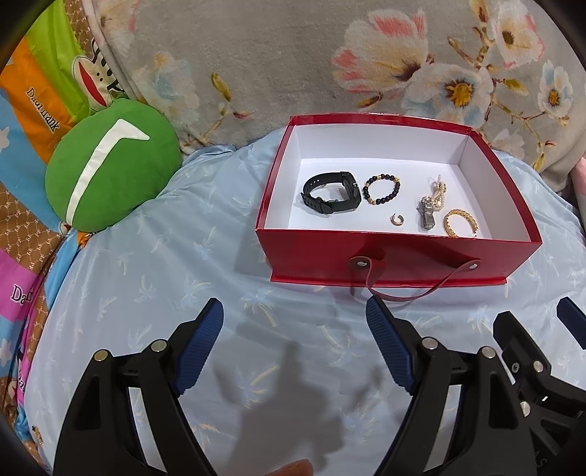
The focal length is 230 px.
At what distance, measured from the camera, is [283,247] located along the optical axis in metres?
0.21

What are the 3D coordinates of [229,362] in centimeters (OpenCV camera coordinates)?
(-6.5, 12.7, 19.8)

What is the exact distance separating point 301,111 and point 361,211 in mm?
253

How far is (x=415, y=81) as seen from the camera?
30.0 cm

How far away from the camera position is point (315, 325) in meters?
0.22

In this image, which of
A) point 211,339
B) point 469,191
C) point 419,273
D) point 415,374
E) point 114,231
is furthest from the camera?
point 114,231

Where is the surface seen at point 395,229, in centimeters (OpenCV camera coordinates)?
(13.6, -1.1, 28.0)

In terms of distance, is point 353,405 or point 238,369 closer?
point 353,405

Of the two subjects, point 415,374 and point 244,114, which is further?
point 244,114

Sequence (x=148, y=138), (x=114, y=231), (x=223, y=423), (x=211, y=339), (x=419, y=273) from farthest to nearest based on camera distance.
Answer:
(x=148, y=138) > (x=114, y=231) > (x=419, y=273) > (x=223, y=423) > (x=211, y=339)

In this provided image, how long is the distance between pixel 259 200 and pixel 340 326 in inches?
8.91

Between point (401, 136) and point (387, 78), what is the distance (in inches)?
4.71

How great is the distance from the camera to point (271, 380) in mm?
183

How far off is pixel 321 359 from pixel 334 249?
0.11 metres

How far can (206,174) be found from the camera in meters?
0.39

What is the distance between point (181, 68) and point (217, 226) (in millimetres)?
336

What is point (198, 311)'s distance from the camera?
9.42 inches

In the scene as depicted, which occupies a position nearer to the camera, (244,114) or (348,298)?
(348,298)

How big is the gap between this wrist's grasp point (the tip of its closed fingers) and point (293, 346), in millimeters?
104

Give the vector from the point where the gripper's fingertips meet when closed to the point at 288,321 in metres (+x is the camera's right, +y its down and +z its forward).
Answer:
(-0.005, 0.052, 0.093)

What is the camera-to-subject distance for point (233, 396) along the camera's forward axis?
0.17 metres

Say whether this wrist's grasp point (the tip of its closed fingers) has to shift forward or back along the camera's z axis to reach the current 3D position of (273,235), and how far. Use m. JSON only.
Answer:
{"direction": "forward", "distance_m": 0.064}

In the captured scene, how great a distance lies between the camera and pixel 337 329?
21.2cm

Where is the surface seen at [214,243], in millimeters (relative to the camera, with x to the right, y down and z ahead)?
(-113, 8, 309)

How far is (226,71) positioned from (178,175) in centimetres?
24.5

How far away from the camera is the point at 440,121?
28.1 cm

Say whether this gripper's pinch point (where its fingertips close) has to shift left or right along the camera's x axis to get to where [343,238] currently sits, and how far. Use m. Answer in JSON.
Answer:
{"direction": "right", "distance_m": 0.042}
